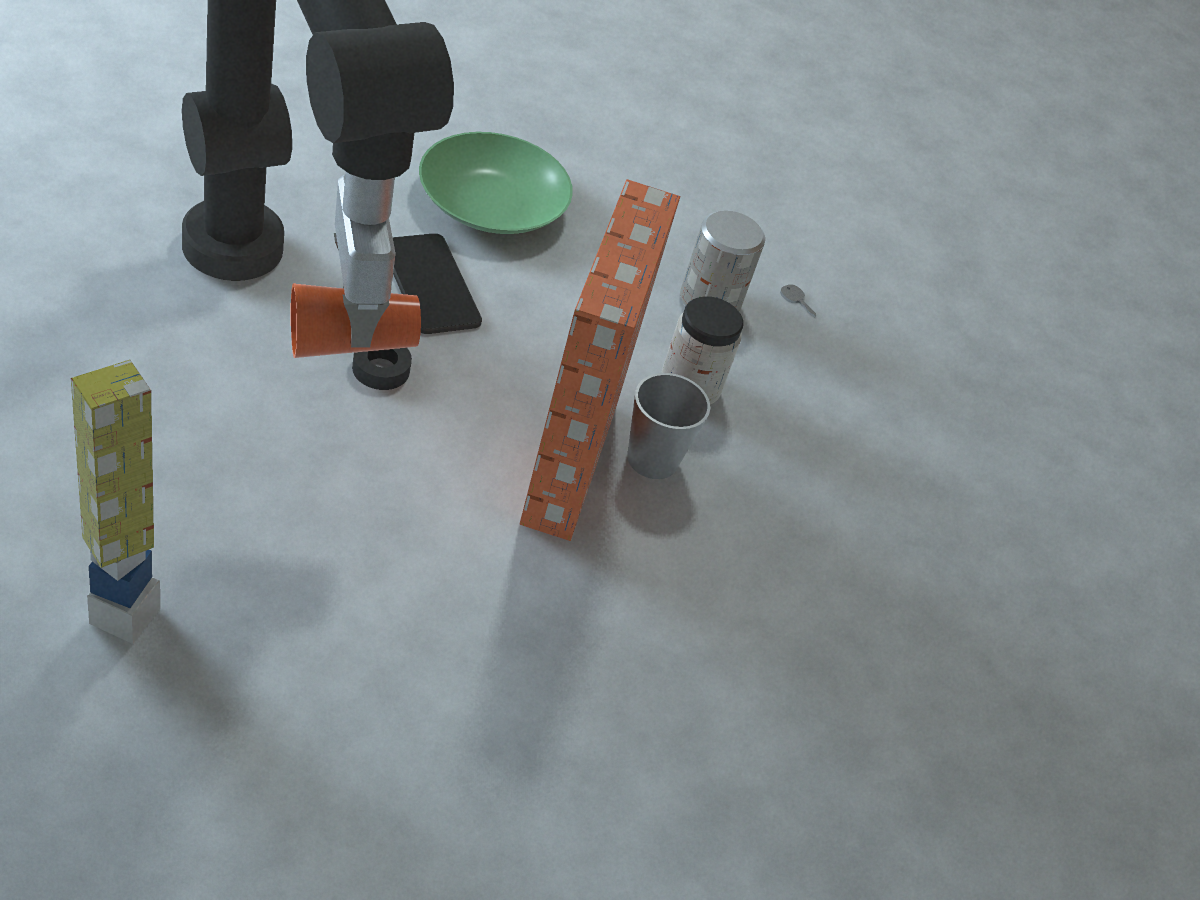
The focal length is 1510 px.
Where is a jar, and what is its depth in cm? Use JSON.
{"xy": [705, 344], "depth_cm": 158.3}
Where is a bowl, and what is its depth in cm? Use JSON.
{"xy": [495, 182], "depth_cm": 183.7}
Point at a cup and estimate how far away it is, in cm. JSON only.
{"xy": [333, 325], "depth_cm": 131.3}
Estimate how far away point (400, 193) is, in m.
1.793
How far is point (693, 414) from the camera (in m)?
1.555
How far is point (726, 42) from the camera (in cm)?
216.7
